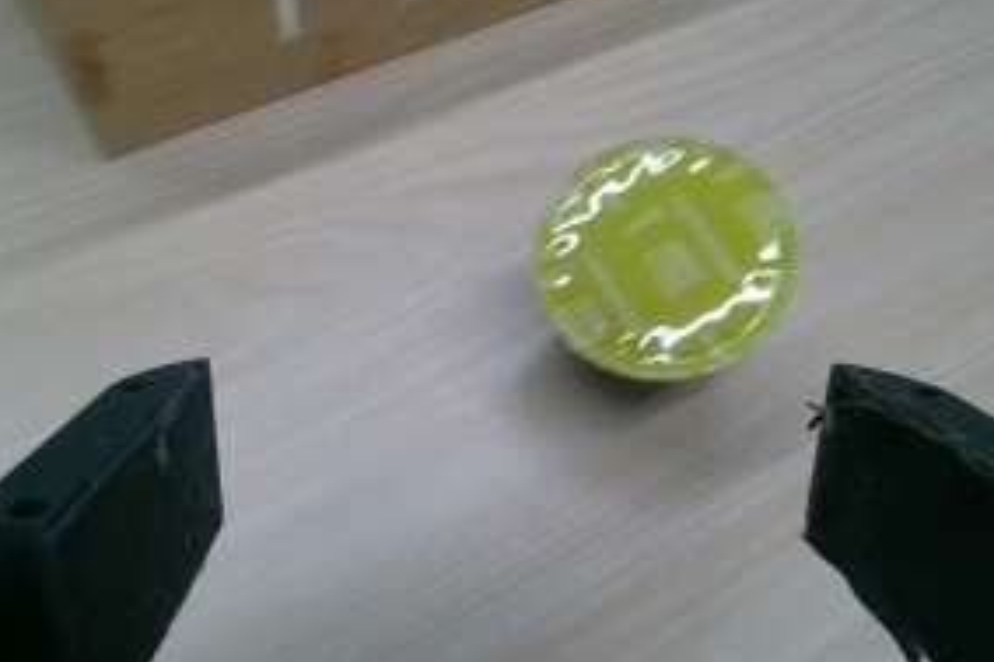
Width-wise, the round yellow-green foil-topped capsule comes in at 0.053 metres.
